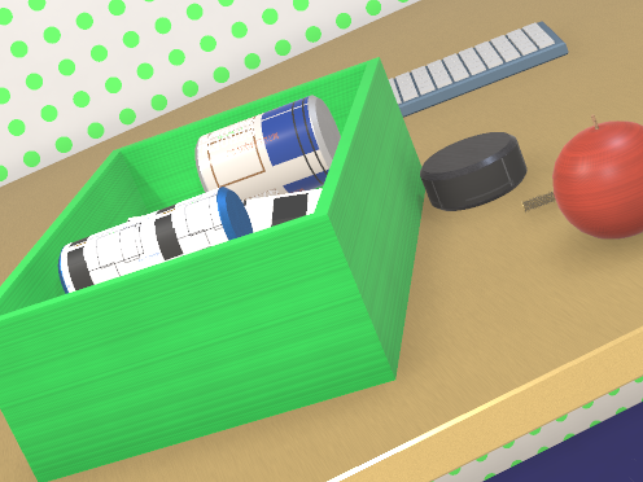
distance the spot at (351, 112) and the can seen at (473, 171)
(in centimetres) ~11.9cm
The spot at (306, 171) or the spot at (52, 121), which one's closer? The nearer one is the spot at (306, 171).
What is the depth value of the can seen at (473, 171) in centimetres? I'd estimate 110.7cm.
